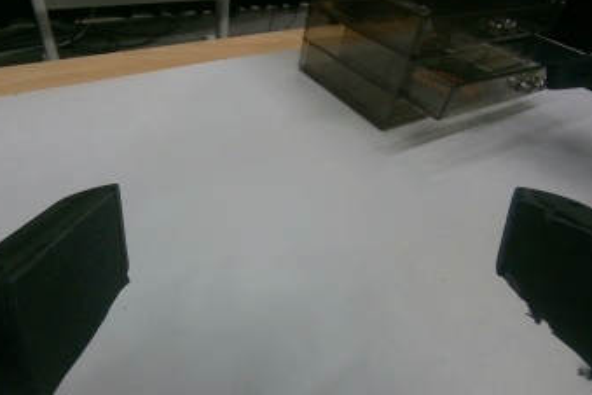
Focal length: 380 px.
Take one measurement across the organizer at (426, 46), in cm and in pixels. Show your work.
Actual size ≈ 29.7 cm
Edge pixels: (301, 52), (571, 52)
Size in pixels = 571 − 301 = 270 px
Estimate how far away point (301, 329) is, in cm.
19.2
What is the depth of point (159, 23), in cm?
201.9
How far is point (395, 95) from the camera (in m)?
0.321
